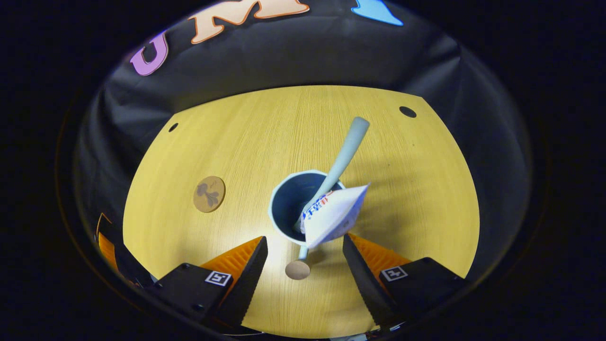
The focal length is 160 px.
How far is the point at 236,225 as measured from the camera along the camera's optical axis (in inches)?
9.01

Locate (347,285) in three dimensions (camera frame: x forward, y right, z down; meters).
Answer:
(0.160, 0.065, 0.188)

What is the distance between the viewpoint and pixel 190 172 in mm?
304

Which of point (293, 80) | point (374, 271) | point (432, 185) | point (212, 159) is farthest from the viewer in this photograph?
point (293, 80)

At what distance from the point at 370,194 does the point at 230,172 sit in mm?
272

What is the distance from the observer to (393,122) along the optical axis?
12.40 inches

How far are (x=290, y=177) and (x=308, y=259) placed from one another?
146 mm

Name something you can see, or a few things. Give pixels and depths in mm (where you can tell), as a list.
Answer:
- round brown coaster [209,193]: 264 mm
- white toothpaste tube [334,215]
- wooden desktop [265,132]: 334 mm
- light blue toothbrush [343,158]
- pale blue cup [284,199]: 160 mm

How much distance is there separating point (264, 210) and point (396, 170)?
251 millimetres

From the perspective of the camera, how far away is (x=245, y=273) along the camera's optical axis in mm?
77

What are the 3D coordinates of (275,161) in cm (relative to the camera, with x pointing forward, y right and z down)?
(28.8, -5.5, -2.9)

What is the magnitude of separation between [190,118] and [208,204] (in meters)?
0.493

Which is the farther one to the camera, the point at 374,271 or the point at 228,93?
the point at 228,93

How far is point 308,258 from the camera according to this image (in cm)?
19.2

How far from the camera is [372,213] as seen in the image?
0.708 feet

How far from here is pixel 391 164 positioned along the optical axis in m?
0.256

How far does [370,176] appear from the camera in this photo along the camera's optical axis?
0.249 metres

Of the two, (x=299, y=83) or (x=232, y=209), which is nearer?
(x=232, y=209)
